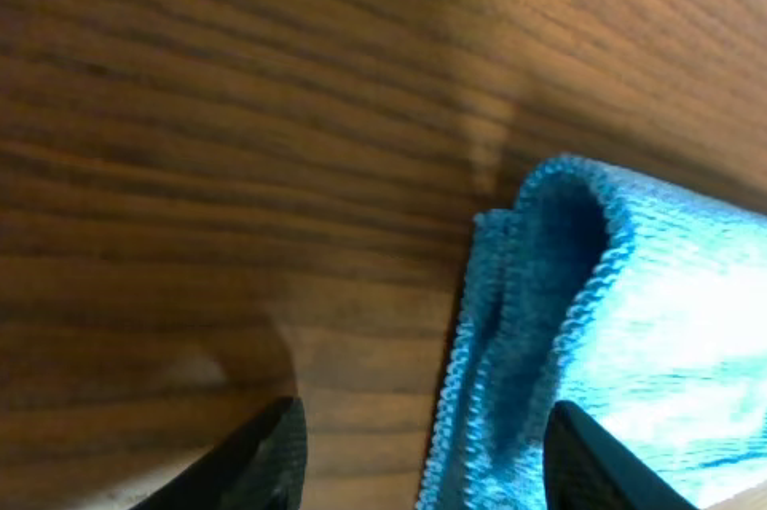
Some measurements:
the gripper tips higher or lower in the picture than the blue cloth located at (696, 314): lower
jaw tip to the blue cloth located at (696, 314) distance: 8.7 cm
